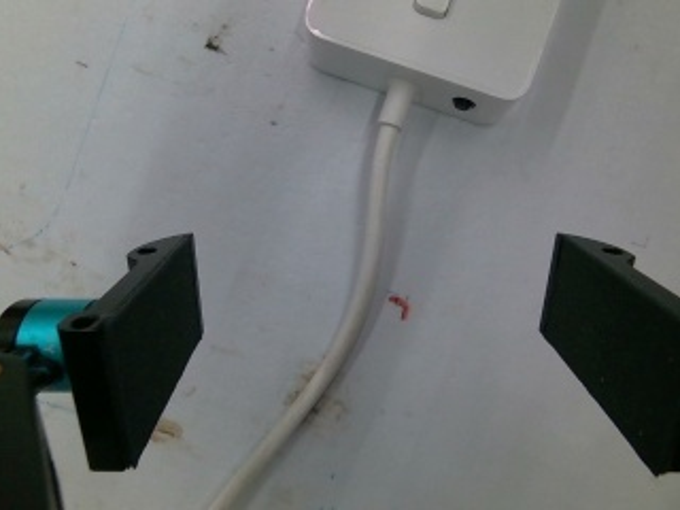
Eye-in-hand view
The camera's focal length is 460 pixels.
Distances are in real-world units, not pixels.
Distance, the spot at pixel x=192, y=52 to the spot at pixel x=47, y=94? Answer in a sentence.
The vector from the spot at pixel x=192, y=52 to the spot at pixel x=47, y=94 has a length of 2.6 inches.
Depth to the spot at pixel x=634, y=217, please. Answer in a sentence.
Relative to the camera, the spot at pixel x=634, y=217 sits at a depth of 7.6 inches.
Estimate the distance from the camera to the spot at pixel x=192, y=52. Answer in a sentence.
In this image, the depth of the spot at pixel x=192, y=52 is roughly 7.7 inches.
